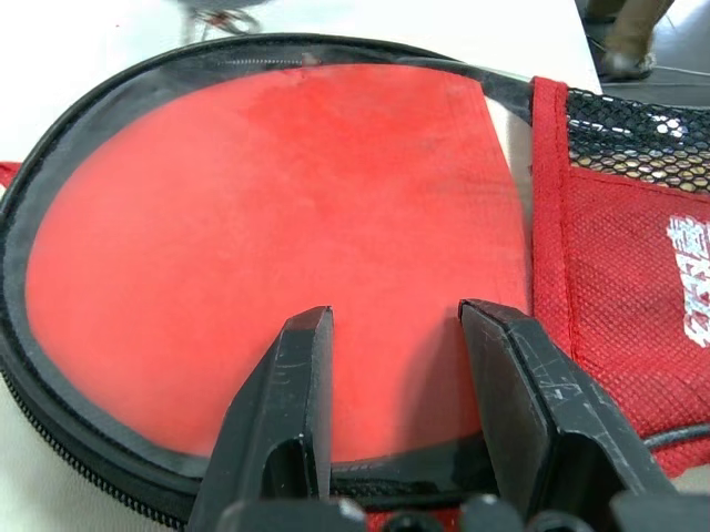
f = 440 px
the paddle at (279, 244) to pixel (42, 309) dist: 59 millimeters.
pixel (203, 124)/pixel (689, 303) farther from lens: Pixel (203, 124).
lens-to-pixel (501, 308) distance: 89 millimeters.
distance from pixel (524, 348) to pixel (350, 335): 44 millimeters.
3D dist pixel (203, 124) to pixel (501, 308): 112 millimeters.
